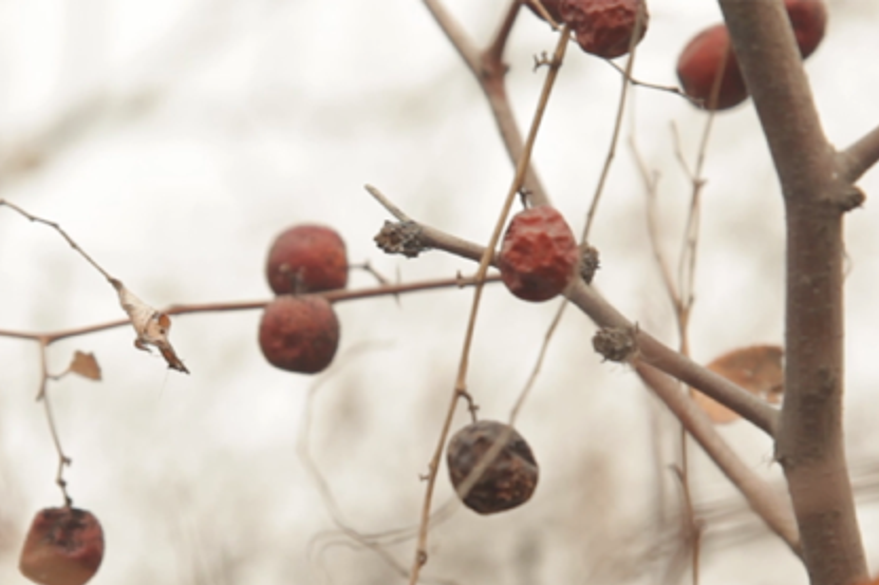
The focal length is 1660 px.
Out of the bare branch at (725, 457) and the tree branch at (594, 311), the one further from the camera is the bare branch.
The longest visible dimension of the tree branch at (594, 311) is 71 millimeters.
The Euclidean distance from the bare branch at (725, 457) to the tree branch at (594, 311) measures 59 millimeters.
